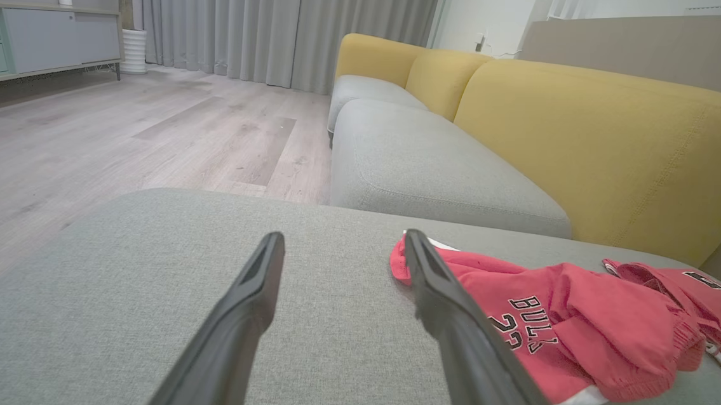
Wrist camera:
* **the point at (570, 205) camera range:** 85 cm.
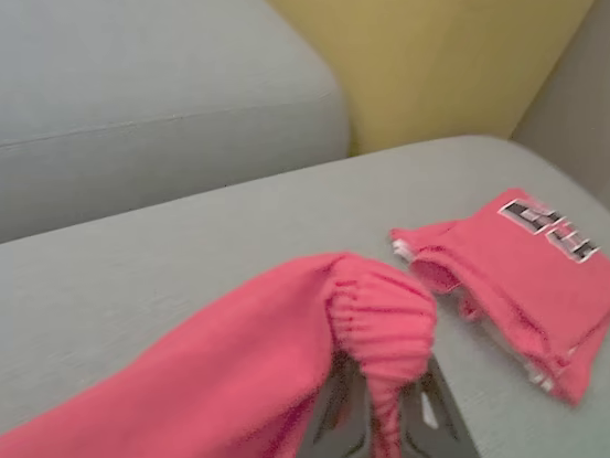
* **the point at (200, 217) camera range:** 48 cm.
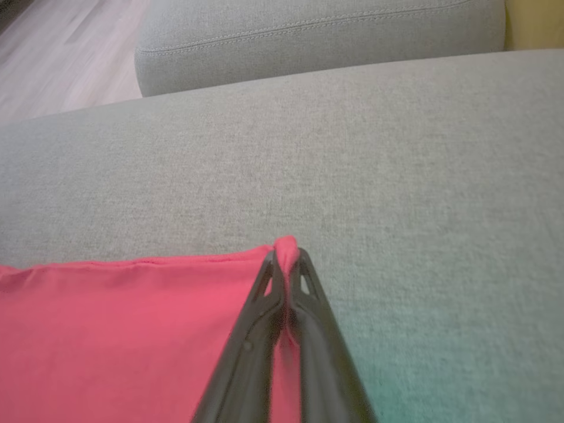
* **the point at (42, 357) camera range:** 15 cm.
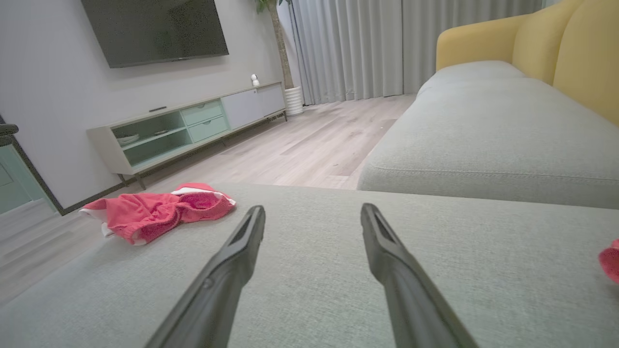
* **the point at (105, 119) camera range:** 185 cm.
